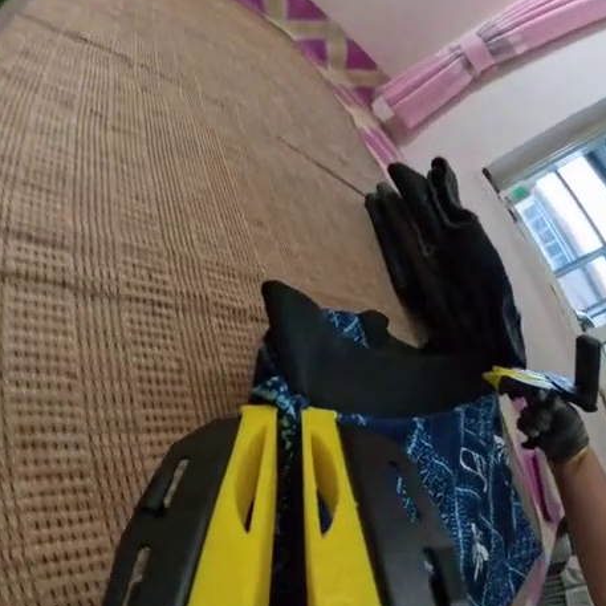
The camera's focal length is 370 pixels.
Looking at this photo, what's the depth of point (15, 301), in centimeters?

17.3

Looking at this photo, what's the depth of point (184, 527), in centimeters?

6.7

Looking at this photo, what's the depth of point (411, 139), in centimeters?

201.7

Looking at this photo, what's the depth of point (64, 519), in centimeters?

13.3

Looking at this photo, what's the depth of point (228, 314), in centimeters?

29.0

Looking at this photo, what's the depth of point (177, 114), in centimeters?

41.6

